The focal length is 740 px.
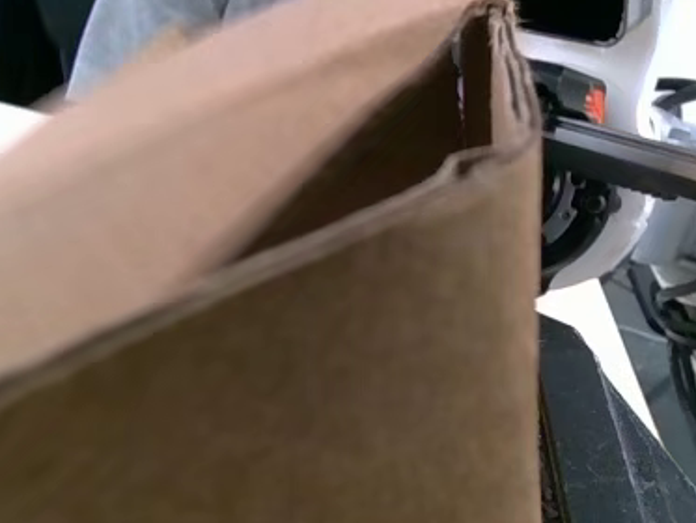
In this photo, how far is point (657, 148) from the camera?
0.16 meters

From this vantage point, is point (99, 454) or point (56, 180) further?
point (56, 180)

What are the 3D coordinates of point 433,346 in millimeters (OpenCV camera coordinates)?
(6, 6, 52)

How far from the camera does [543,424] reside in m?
0.07

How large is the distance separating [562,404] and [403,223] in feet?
0.11

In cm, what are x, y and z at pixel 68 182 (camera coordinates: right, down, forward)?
(-3.0, -0.8, 8.1)

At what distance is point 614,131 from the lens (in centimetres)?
16.9

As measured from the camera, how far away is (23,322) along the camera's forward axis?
60mm

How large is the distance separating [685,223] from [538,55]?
0.13 m

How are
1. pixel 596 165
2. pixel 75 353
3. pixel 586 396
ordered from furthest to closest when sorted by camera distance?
pixel 596 165 → pixel 586 396 → pixel 75 353

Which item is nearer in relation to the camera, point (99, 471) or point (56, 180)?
point (99, 471)

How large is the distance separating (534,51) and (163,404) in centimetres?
17.0

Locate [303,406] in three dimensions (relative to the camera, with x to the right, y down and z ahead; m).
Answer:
(-0.003, 0.010, 0.051)

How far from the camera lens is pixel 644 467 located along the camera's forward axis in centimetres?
6.5

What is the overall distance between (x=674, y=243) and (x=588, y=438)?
0.25 metres

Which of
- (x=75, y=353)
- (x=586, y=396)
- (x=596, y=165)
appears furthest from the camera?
(x=596, y=165)

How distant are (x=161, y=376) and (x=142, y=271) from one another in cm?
1.1

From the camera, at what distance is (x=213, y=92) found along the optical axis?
7.9 centimetres

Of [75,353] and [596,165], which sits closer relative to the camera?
[75,353]

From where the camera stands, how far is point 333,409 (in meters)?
0.05

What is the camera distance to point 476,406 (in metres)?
0.06

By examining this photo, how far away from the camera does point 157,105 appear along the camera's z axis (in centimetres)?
8.5
